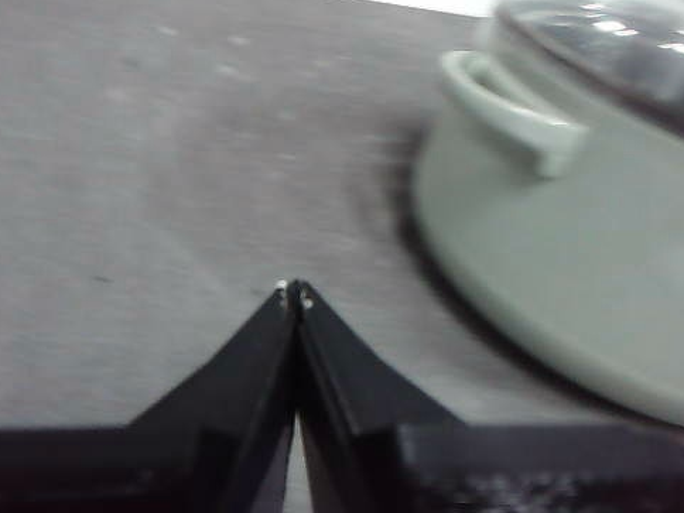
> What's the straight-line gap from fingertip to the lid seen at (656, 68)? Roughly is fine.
0.33 meters
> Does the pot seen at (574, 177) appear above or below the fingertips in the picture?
above
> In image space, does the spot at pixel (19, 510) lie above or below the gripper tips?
below
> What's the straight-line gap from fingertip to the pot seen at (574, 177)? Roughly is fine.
0.17 meters
